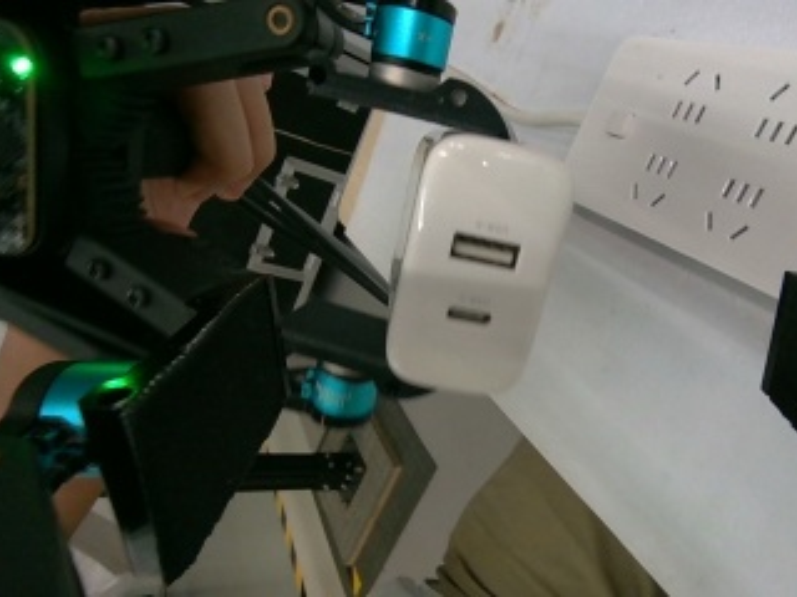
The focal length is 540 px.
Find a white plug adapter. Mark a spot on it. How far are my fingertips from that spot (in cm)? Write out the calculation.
Where the fingertips would meet: at (512, 329), depth: about 11.2 cm
White plug adapter: at (491, 192), depth: about 9.4 cm
Forward = object depth - fingertip depth = 9.4 - 11.2 = -1.8 cm
Right of the fingertips: about -0.5 cm
Down from the fingertips: about -2.5 cm
Distance = sqrt(forward^2 + right^2 + down^2) = sqrt((-1.8)^2 + (-0.5)^2 + (-2.5)^2) = 3.1 cm
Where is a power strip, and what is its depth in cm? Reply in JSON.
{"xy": [783, 160], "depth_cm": 19.9}
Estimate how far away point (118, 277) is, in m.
0.122
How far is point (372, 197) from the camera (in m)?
0.534
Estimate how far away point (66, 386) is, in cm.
7.3
